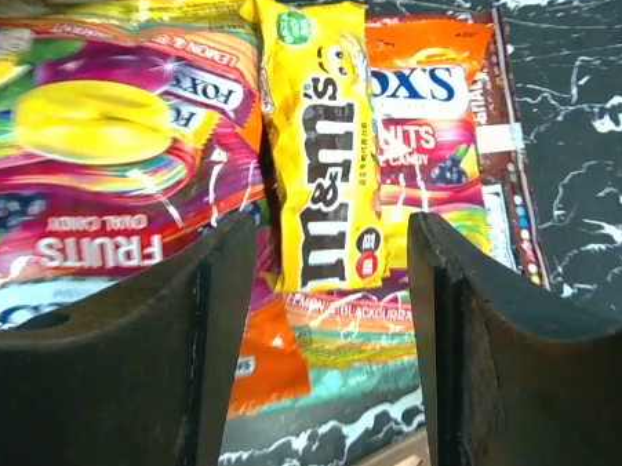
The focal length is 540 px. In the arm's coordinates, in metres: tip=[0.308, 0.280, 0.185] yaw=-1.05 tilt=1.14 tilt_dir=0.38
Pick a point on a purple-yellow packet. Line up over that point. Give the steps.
Purple-yellow packet: at (79, 171)
Going straight down, the gripper lands at: (290, 240)
Offset right in the picture ≈ -0.074 m
Offset up in the picture ≈ 0.022 m
Picture right, in the arm's axes = (cos(yaw), sin(yaw)) = (cos(-1.05), sin(-1.05)) = (0.498, -0.867)
Picture up, in the arm's axes = (-sin(yaw), cos(yaw)) = (0.867, 0.498)
Move = offset right × picture right + offset up × picture up = -0.074 × (0.498, -0.867) + 0.022 × (0.867, 0.498) = (-0.018, 0.075) m
Goal = tip + move = (0.308, 0.280) + (-0.018, 0.075) = (0.290, 0.355) m
Length of the move = √((-0.018)² + 0.075²) = 0.077 m
Lined up before moving (within 0.02 m)? 0.077 ≥ 0.02, so no
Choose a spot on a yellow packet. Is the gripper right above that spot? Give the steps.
Yellow packet: at (323, 171)
Going straight down, the gripper lands at: (290, 240)
Offset right in the picture ≈ 0.012 m
Offset up in the picture ≈ 0.027 m
Picture right, in the arm's axes = (cos(yaw), sin(yaw)) = (cos(-1.05), sin(-1.05)) = (0.498, -0.867)
Picture up, in the arm's axes = (-sin(yaw), cos(yaw)) = (0.867, 0.498)
Move = offset right × picture right + offset up × picture up = 0.012 × (0.498, -0.867) + 0.027 × (0.867, 0.498) = (0.029, 0.003) m
Goal = tip + move = (0.308, 0.280) + (0.029, 0.003) = (0.337, 0.283) m
Length of the move = √(0.029² + 0.003²) = 0.029 m
Lined up (within 0.02 m)? 0.029 ≥ 0.02, so no
